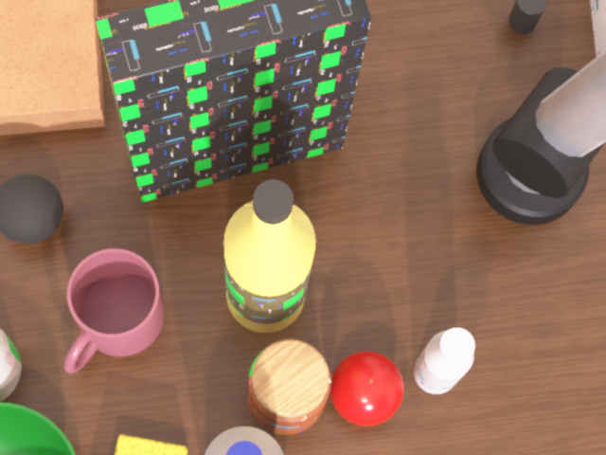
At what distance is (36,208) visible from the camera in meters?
1.202

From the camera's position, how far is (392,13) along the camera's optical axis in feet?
4.413

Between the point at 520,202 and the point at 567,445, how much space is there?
235mm

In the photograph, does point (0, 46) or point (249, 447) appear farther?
point (0, 46)

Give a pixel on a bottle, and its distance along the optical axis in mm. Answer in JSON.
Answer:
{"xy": [268, 259], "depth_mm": 1038}

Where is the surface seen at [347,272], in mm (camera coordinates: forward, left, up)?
(1264, -44, -44)

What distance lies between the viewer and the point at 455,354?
3.651ft

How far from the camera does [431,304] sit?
4.128ft

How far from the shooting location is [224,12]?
3.309 ft

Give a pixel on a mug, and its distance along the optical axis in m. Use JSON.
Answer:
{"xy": [113, 306], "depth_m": 1.239}

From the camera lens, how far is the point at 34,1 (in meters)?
1.274

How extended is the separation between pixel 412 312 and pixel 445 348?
144 mm

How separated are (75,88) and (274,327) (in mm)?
299

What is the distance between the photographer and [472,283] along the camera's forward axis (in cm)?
126.6

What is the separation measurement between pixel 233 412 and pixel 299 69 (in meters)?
0.344

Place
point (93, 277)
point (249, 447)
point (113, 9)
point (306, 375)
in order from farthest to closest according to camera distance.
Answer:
1. point (113, 9)
2. point (93, 277)
3. point (306, 375)
4. point (249, 447)

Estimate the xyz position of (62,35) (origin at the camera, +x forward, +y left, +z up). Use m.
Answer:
(1.266, 0.234, 0.187)

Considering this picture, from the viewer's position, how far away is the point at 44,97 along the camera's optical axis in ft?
4.089

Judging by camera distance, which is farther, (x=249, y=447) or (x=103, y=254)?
(x=103, y=254)
